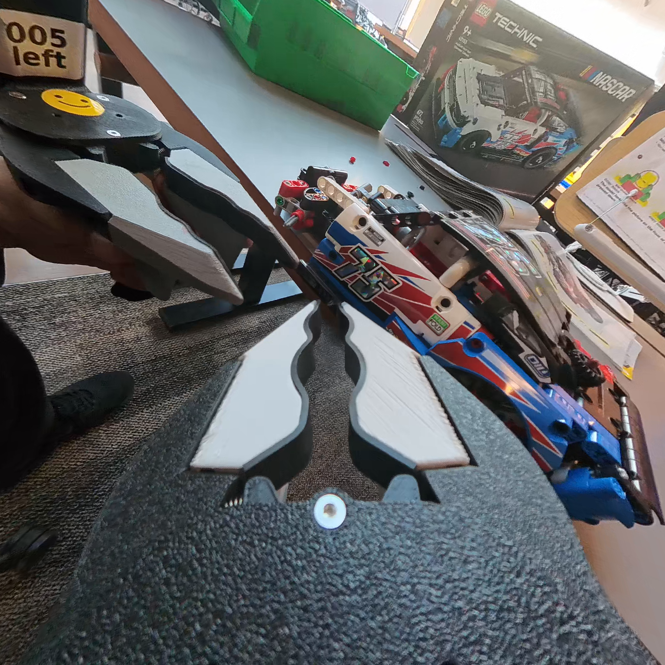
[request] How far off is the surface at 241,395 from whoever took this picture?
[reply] Its depth is about 8.1 centimetres.
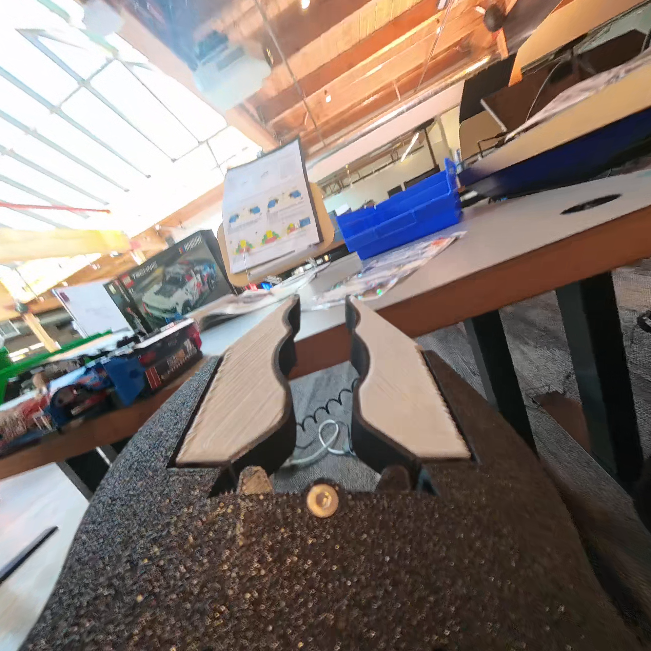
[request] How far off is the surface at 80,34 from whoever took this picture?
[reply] Its depth is about 426.7 centimetres.
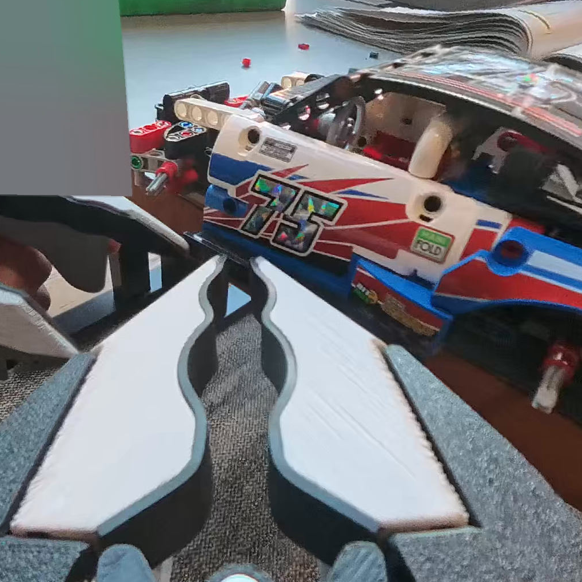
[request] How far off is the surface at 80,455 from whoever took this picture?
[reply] Its depth is about 6.9 centimetres.
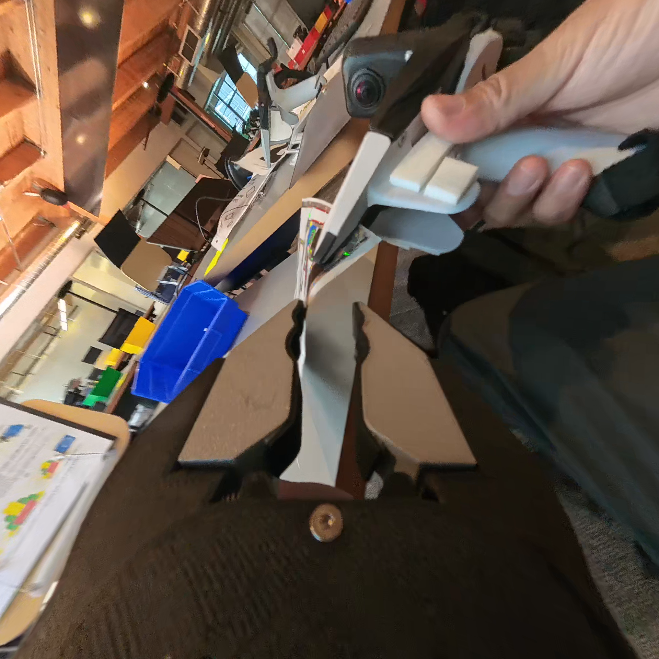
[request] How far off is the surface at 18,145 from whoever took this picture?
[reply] Its depth is about 448.2 centimetres.
